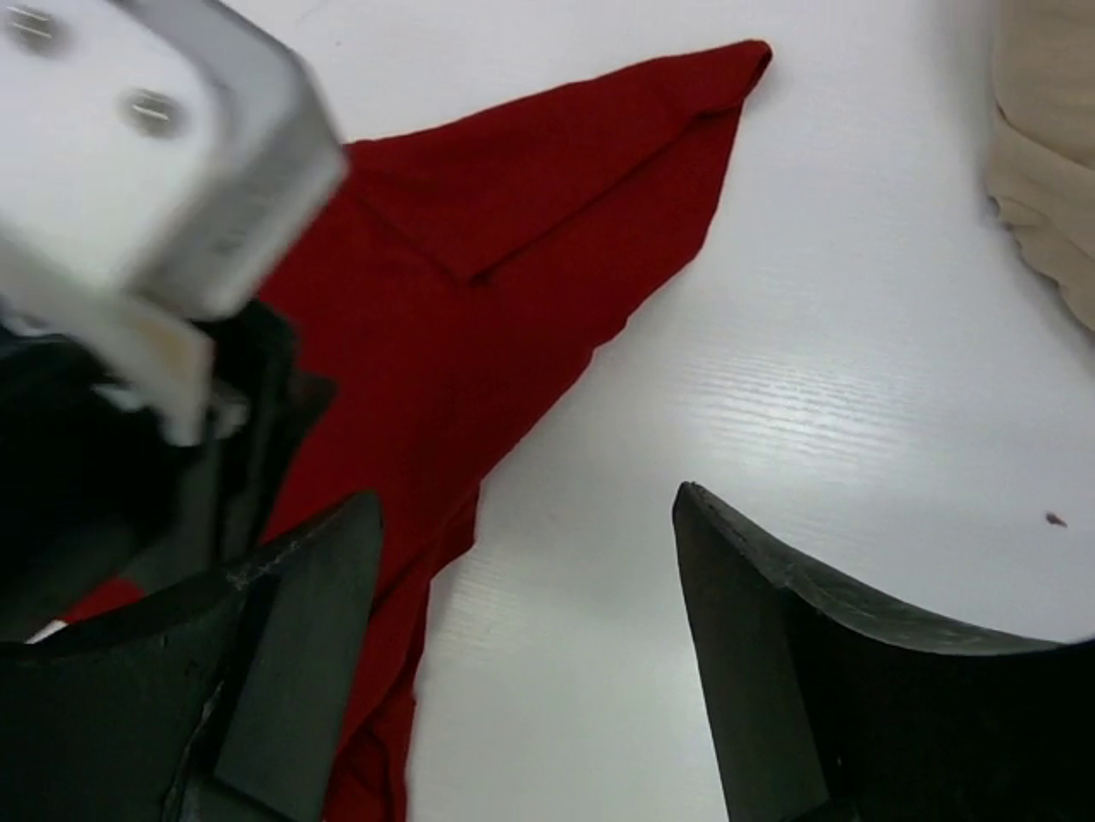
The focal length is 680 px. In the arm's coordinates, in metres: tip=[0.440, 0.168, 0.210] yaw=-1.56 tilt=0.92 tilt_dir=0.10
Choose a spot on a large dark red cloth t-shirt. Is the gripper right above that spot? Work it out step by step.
Large dark red cloth t-shirt: pixel (491, 244)
Where the gripper would land: (590, 469)
Gap right in the image ~ -0.045 m
Gap up in the image ~ 0.109 m
Image right, in the arm's axes = (cos(yaw), sin(yaw)) = (cos(-1.56), sin(-1.56)) = (0.011, -1.000)
Image up, in the arm's axes = (-sin(yaw), cos(yaw)) = (1.000, 0.011)
Move = gap right * image right + gap up * image up = -0.045 * (0.011, -1.000) + 0.109 * (1.000, 0.011) = (0.109, 0.046) m
Target = tip + move = (0.440, 0.168) + (0.109, 0.046) = (0.549, 0.214) m
Length of the move = sqrt(0.109**2 + 0.046**2) = 0.118 m
Lined up (within 0.02 m)? 0.118 >= 0.02, so no
